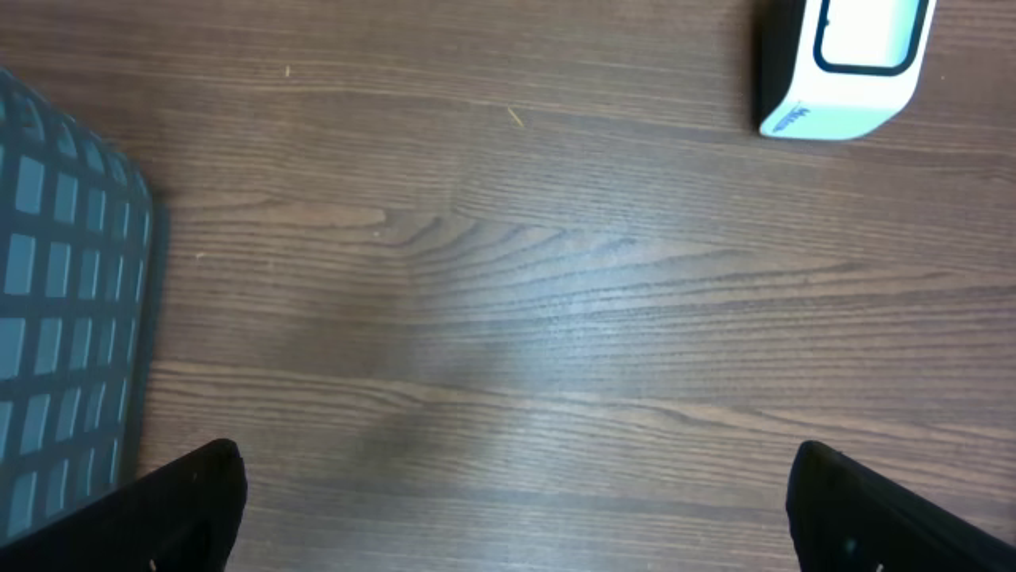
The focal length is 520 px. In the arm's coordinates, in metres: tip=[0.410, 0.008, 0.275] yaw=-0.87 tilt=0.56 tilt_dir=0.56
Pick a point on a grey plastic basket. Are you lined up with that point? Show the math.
Grey plastic basket: at (75, 199)
Going straight down, the gripper lands at: (474, 373)
Offset right in the image ≈ -0.211 m
Offset up in the image ≈ 0.096 m
Image right, in the arm's axes = (cos(yaw), sin(yaw)) = (cos(-0.87), sin(-0.87)) = (0.645, -0.764)
Image up, in the arm's axes = (-sin(yaw), cos(yaw)) = (0.764, 0.645)
Move = offset right * image right + offset up * image up = -0.211 * (0.645, -0.764) + 0.096 * (0.764, 0.645) = (-0.063, 0.223) m
New position = tip + move = (0.410, 0.008) + (-0.063, 0.223) = (0.347, 0.231) m
Length of the move = sqrt((-0.063)^2 + 0.223^2) = 0.232 m
Lined up (within 0.02 m)? 0.232 >= 0.02, so no
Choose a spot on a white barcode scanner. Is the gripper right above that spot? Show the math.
White barcode scanner: at (842, 48)
Going straight down, the gripper lands at: (474, 373)
Offset right in the image ≈ 0.244 m
Offset up in the image ≈ 0.222 m
Image right, in the arm's axes = (cos(yaw), sin(yaw)) = (cos(-0.87), sin(-0.87)) = (0.645, -0.764)
Image up, in the arm's axes = (-sin(yaw), cos(yaw)) = (0.764, 0.645)
Move = offset right * image right + offset up * image up = 0.244 * (0.645, -0.764) + 0.222 * (0.764, 0.645) = (0.327, -0.043) m
New position = tip + move = (0.410, 0.008) + (0.327, -0.043) = (0.737, -0.035) m
Length of the move = sqrt(0.327^2 + (-0.043)^2) = 0.330 m
Lined up (within 0.02 m)? 0.330 >= 0.02, so no
